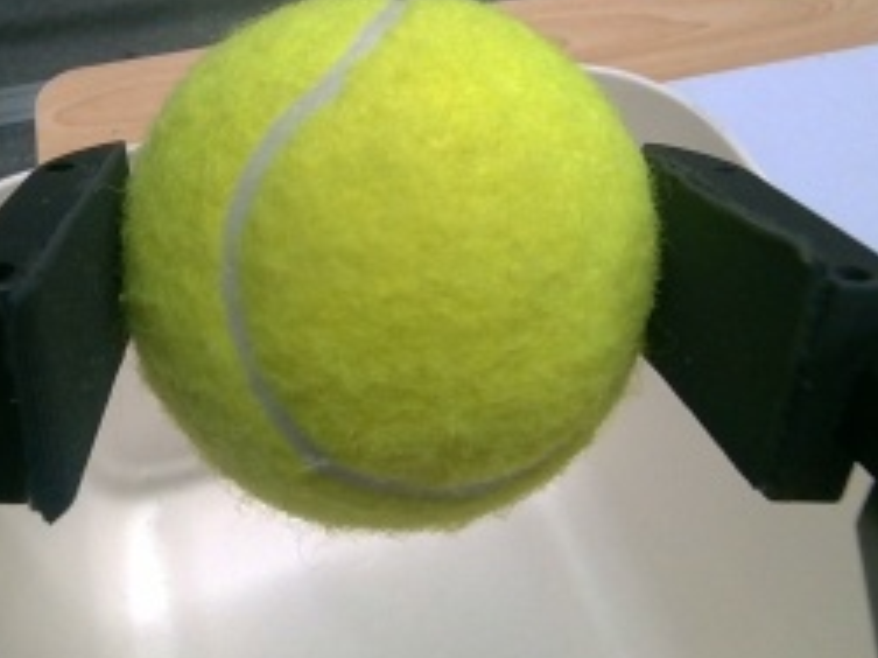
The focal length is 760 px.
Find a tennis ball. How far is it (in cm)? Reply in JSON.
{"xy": [390, 218], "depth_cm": 8.3}
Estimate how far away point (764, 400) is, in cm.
8.4
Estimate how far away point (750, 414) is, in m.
0.087
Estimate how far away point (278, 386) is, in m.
0.088
